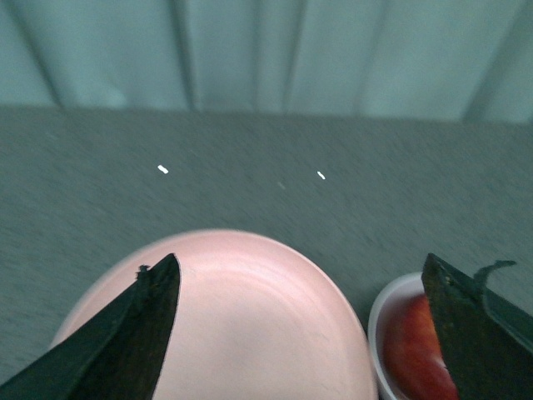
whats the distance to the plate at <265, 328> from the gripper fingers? The straight-line distance between the gripper tips and the plate at <265, 328> is 19.0 centimetres.
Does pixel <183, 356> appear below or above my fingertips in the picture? In the picture, pixel <183, 356> is below the fingertips.
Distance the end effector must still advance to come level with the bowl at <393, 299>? The forward offset of the bowl at <393, 299> from the gripper's fingertips along the approach axis is 10.9 centimetres.
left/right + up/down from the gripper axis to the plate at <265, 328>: The in-plane displacement from the gripper axis to the plate at <265, 328> amounts to 1.1 centimetres left and 15.7 centimetres down.
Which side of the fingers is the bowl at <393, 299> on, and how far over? The lateral shift required before the jaws line up with the bowl at <393, 299> is 9.0 centimetres right.
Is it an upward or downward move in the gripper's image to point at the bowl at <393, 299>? To face the bowl at <393, 299> head-on, the arm should shift in its camera frame down.
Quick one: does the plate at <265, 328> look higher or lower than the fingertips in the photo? In the photo, the plate at <265, 328> appears lower than the fingertips.
